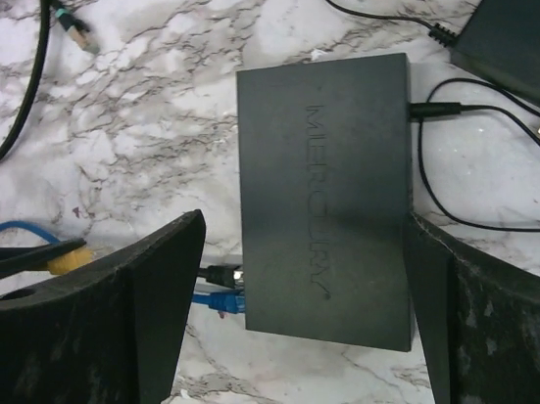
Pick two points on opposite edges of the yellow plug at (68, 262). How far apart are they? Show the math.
Actual size ≈ 2.6 cm
Edge pixels: (49, 271), (90, 252)
Apparent size = √((90 - 49)² + (271 - 252)²) = 45 px
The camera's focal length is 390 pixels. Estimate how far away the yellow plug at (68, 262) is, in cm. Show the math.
Distance from the camera = focal length × actual size / apparent size = 390 × 2.6 / 45 = 22.5 cm
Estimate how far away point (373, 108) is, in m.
0.203
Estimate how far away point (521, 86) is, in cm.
18.1
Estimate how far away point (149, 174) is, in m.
0.286
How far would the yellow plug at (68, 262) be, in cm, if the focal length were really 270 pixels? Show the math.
Distance from the camera = focal length × actual size / apparent size = 270 × 2.6 / 45 = 15.6 cm
